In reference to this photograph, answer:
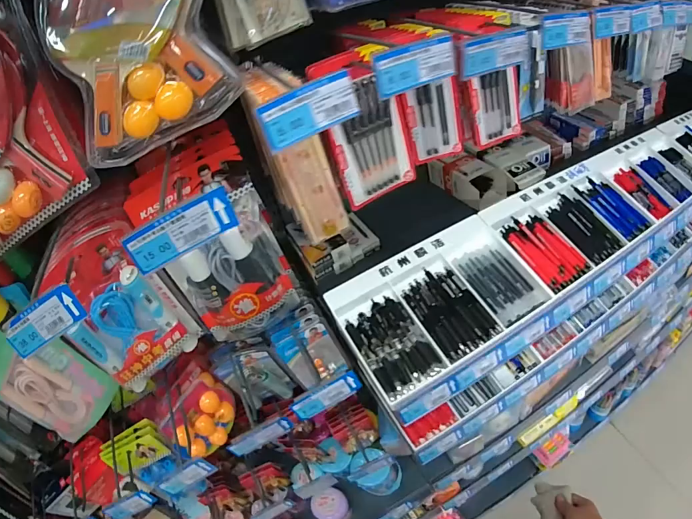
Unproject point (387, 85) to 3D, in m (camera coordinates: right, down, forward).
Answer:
(0.030, -0.148, 0.324)

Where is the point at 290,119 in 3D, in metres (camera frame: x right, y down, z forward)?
(-0.047, -0.111, 0.312)

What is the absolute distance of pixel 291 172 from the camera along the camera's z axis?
46.7 cm

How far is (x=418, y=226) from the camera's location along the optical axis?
0.83 meters

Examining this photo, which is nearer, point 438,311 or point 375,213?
point 438,311

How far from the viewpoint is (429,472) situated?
0.85 meters

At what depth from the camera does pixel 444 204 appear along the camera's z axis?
87.7 centimetres

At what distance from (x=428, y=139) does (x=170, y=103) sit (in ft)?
1.16

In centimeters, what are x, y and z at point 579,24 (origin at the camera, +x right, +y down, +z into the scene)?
(24.5, -27.5, 35.0)

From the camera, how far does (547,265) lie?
1.954 ft

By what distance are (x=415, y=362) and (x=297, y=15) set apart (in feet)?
1.58

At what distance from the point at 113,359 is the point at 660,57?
1.10 meters

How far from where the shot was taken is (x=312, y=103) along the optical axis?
31.2 centimetres

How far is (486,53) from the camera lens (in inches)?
13.53

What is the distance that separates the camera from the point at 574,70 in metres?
0.54

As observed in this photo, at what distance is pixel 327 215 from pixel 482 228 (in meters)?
0.30

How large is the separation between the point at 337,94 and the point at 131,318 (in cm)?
38.6

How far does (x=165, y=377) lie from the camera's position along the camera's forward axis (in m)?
0.64

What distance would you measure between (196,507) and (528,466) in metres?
1.08
